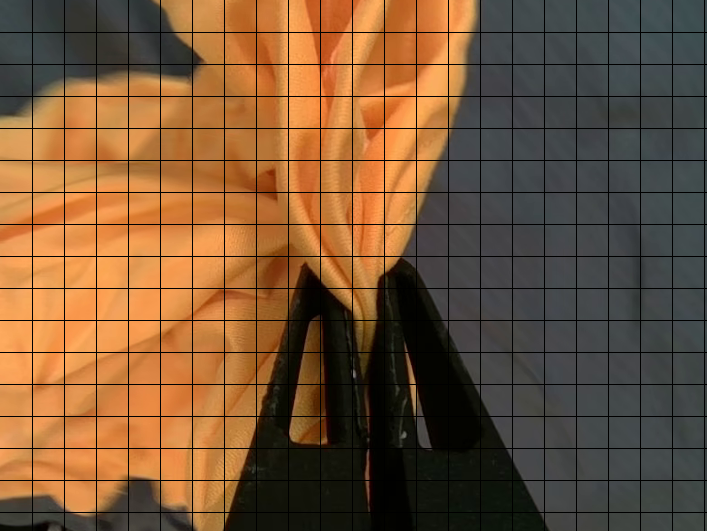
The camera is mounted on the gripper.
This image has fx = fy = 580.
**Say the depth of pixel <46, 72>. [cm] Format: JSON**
{"answer_cm": 23.7}

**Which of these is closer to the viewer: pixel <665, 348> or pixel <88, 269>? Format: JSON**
{"answer": "pixel <88, 269>"}

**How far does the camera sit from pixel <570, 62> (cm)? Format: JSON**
{"answer_cm": 27.6}

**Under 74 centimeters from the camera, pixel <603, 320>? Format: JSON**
{"answer": true}

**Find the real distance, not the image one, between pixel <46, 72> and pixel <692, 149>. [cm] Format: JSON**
{"answer_cm": 29.6}

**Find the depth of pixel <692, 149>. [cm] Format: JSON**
{"answer_cm": 29.3}

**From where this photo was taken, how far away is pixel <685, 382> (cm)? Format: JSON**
{"answer_cm": 31.6}

